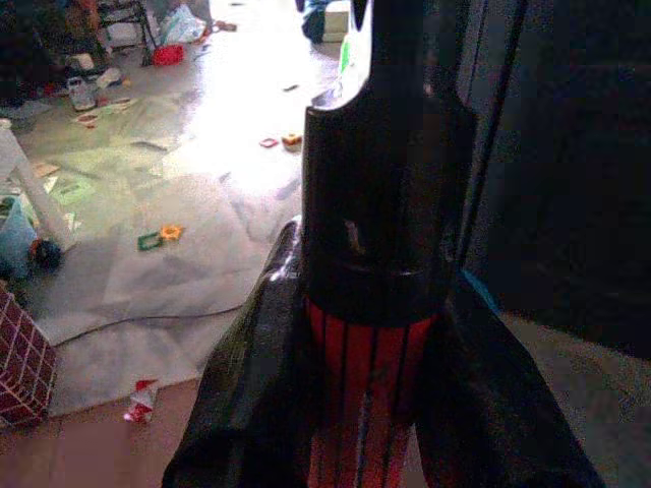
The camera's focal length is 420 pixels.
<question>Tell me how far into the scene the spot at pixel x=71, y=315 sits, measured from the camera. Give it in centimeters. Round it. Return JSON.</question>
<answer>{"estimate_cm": 106}</answer>
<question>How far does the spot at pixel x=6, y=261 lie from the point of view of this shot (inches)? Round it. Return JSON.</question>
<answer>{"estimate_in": 44}</answer>
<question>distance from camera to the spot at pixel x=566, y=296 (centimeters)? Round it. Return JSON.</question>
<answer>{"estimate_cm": 90}</answer>
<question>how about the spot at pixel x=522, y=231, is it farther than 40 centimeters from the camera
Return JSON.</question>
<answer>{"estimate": true}</answer>
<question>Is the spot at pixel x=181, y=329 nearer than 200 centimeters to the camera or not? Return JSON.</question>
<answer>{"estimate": true}</answer>
